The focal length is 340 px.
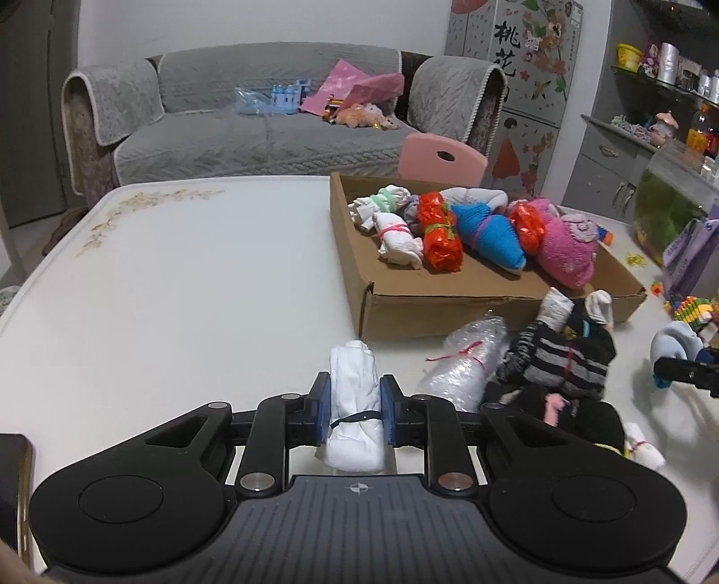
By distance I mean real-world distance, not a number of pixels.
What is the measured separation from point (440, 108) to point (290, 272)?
1.053m

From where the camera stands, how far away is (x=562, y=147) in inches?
48.82

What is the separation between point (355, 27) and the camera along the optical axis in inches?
47.51

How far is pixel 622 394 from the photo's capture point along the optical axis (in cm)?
22.1

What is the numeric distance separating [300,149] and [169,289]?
0.867 m

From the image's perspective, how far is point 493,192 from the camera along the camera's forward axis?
0.359 meters

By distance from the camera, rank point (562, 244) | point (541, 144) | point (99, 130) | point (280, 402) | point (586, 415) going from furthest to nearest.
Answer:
point (541, 144)
point (99, 130)
point (562, 244)
point (586, 415)
point (280, 402)

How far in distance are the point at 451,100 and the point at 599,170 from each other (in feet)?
2.309

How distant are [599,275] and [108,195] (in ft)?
2.305

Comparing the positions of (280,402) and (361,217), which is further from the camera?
(361,217)

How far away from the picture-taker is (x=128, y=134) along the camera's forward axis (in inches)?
36.30

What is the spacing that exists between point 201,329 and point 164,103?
1544 millimetres

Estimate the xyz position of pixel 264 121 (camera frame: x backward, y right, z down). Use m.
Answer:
(-1.082, -0.349, -0.684)

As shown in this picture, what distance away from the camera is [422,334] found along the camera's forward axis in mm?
242

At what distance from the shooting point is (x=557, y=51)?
952 mm

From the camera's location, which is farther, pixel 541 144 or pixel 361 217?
pixel 541 144

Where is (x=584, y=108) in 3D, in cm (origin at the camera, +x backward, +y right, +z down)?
(-104.6, 100.4, -87.4)

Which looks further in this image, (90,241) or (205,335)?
(90,241)

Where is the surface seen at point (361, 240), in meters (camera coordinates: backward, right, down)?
(-0.342, 0.004, -0.067)

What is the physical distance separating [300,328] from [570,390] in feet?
0.651

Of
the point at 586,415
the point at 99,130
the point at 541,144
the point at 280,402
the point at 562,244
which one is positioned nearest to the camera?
the point at 280,402

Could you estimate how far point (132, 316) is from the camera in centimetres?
23.0

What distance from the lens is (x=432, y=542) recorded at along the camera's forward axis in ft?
0.146
